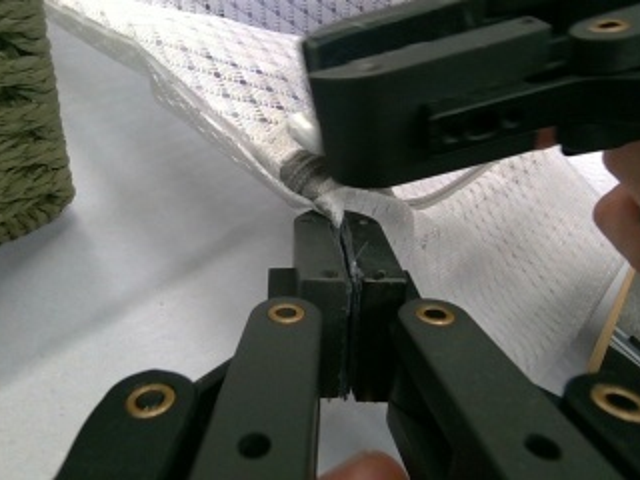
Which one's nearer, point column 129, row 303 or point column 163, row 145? point column 129, row 303
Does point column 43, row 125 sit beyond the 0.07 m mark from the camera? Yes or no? yes
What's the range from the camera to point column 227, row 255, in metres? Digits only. 0.142
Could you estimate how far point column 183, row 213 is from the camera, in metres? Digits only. 0.146
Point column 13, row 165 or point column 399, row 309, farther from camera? point column 13, row 165
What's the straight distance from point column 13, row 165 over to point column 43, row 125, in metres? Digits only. 0.013
